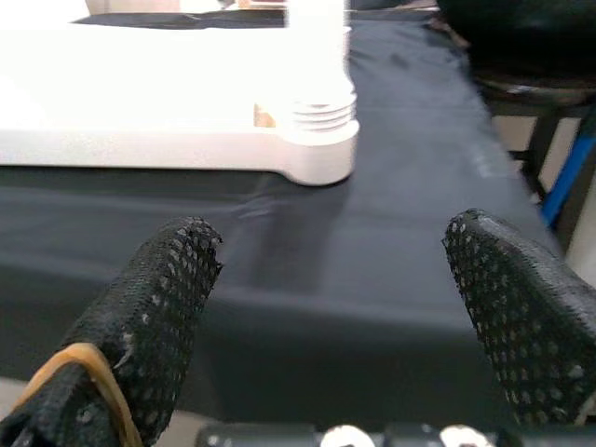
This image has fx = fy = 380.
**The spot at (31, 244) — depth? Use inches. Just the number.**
10.4

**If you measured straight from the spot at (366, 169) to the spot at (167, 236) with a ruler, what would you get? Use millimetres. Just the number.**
262

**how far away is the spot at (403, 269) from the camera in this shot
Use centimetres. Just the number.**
23.4

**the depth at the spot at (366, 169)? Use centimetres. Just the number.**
32.5

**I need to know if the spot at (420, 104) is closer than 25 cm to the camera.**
no

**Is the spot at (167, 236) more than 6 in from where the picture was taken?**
no

